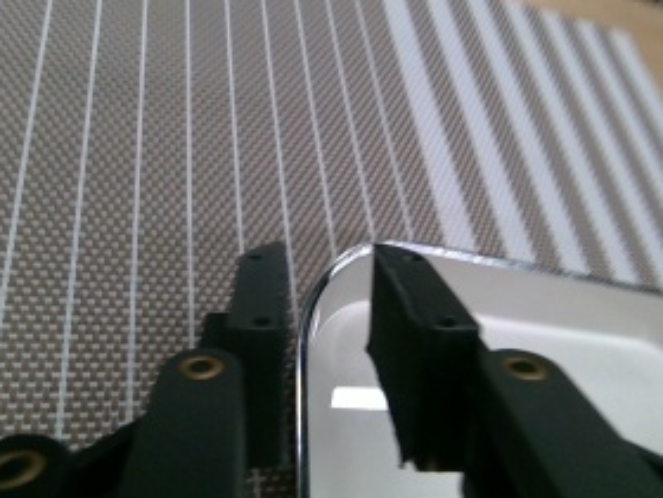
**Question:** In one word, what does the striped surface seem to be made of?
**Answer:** Fabric

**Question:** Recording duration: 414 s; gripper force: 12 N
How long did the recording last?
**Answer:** The recording lasted 414 seconds.

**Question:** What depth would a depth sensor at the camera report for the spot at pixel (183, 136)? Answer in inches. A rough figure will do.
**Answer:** ~5 inches

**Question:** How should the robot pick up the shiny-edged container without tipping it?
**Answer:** Grip it firmly by the rim and keep it level while lifting.

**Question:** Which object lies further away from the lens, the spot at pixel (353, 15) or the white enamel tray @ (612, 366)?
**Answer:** the spot at pixel (353, 15)

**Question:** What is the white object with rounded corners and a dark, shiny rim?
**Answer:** It is a shallow white tray.

